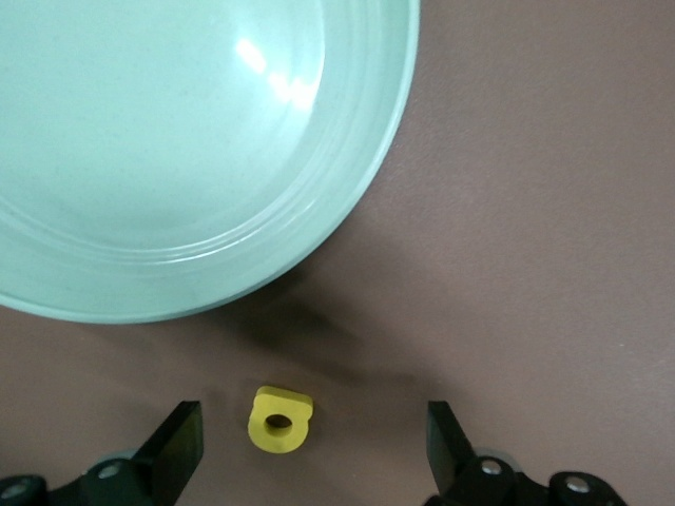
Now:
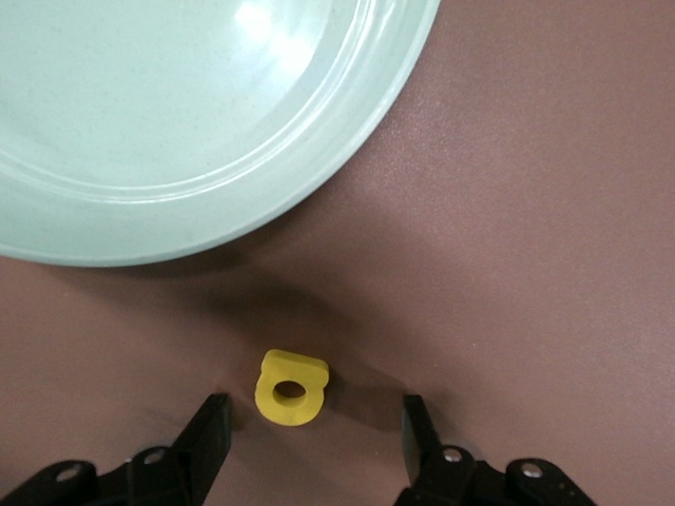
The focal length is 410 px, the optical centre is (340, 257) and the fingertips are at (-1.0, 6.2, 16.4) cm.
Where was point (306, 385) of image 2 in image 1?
[293, 418]
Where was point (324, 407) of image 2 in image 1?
[309, 436]
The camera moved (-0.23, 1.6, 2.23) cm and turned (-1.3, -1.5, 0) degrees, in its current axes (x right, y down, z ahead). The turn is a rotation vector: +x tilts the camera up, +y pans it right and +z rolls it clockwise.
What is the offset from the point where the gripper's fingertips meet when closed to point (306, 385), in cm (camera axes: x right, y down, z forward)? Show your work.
In image 1: (293, 418)
Lens distortion: small
With the camera's turn undone = (293, 418) rotated by (1.3, 1.5, 0) degrees = (304, 407)
Parallax in y = 407 - 385 = 22 px
Pixels from centre = 407 - 257 = 150 px
Depth = (focal length · move down - pixels from centre · move ahead) / parallax = (410 · 1.6 - 150 · 2.23) / 22 = (656 - 334.5) / 22 = 321.5 / 22 = 14.6 cm
Right of the camera = (x - centre x) · depth / focal length = (306 - 340) · 14.6 / 410 = -1.2 cm
Down from the camera = (y - centre y) · depth / focal length = (385 - 257) · 14.6 / 410 = 4.6 cm
Offset = (right, down, depth) - fingertips = (-1.2, 4.6, 14.6) - (-1.0, 6.2, 16.4) = (-0.2, -1.6, -1.8) cm
Between the fingers? maybe
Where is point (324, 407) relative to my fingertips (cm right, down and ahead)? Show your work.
In image 1: (309, 436)
Lens distortion: small
With the camera's turn undone = (309, 436) rotated by (1.3, 1.5, 0) degrees = (320, 425)
Parallax in y = 425 - 407 = 18 px
Pixels from centre = 425 - 257 = 168 px
Depth = (focal length · move down - pixels from centre · move ahead) / parallax = (410 · 1.6 - 168 · 2.23) / 18 = (656 - 374.64) / 18 = 281.36 / 18 = 15.6 cm
Right of the camera = (x - centre x) · depth / focal length = (324 - 340) · 15.6 / 410 = -0.6 cm
Down from the camera = (y - centre y) · depth / focal length = (407 - 257) · 15.6 / 410 = 5.7 cm
Offset = (right, down, depth) - fingertips = (-0.6, 5.7, 15.6) - (-1.0, 6.2, 16.4) = (0.4, -0.5, -0.8) cm
Between the fingers? yes
